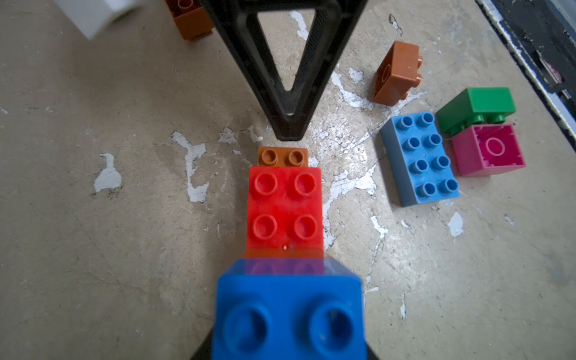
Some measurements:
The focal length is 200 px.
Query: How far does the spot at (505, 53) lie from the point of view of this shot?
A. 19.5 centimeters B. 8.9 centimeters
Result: A
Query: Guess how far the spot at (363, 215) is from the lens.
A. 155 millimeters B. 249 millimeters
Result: A
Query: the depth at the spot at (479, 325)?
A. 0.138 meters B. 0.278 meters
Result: A
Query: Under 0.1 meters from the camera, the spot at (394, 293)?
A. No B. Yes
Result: A
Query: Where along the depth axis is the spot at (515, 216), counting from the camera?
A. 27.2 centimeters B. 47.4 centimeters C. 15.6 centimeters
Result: C
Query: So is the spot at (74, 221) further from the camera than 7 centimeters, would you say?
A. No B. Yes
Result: B
